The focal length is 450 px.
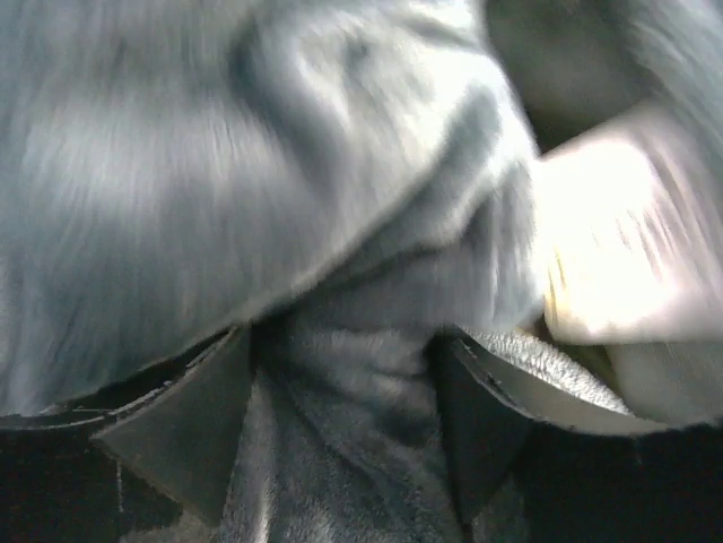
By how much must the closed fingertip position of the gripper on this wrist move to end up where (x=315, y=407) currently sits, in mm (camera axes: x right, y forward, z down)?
(-8, -22, 21)

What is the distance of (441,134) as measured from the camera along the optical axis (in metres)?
0.11

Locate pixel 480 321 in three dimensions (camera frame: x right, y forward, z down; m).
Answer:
(0.034, 0.123, 0.012)

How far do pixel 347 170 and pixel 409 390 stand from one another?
63mm

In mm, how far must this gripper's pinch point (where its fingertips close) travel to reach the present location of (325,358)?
27

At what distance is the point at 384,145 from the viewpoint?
106 millimetres

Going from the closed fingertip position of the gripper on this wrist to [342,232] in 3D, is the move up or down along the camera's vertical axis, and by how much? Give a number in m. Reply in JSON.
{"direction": "up", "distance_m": 0.028}

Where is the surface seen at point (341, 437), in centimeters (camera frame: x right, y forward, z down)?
(-0.5, 12.5, 4.5)

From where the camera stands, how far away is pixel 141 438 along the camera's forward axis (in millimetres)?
73

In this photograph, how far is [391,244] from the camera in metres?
0.11

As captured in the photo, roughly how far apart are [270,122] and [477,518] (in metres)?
0.10

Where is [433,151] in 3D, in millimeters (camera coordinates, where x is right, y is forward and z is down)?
(18, 111, -31)

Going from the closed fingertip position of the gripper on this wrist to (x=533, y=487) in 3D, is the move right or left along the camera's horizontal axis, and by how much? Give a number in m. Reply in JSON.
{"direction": "right", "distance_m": 0.029}

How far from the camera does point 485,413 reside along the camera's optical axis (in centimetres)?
8.5

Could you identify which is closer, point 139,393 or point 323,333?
point 139,393

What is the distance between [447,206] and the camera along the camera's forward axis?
0.369 ft

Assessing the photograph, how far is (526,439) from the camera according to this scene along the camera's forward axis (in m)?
0.06

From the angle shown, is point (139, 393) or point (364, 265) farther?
point (364, 265)

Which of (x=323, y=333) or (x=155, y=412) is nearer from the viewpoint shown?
(x=155, y=412)

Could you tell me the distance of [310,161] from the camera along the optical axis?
10.3 cm

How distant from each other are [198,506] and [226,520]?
2.0cm

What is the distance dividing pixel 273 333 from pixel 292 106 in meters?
0.06

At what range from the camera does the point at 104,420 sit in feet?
0.21

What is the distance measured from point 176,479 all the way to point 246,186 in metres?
0.06
